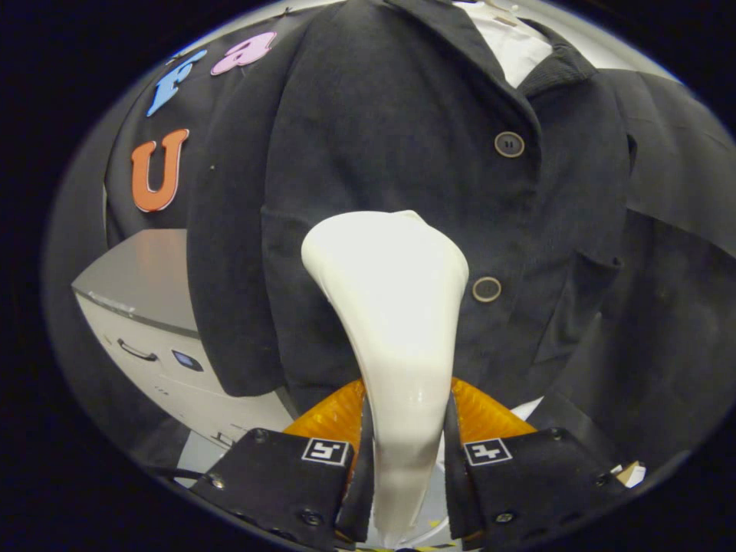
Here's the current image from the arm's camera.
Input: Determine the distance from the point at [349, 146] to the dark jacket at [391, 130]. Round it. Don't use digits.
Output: One inch.
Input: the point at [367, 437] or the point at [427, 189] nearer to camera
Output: The point at [367, 437].
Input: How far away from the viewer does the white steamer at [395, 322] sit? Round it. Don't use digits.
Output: Four inches.
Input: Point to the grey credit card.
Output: Grey credit card not found.
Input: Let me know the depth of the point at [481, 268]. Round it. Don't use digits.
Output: Six inches.
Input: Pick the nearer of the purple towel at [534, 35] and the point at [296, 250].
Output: Not in view.
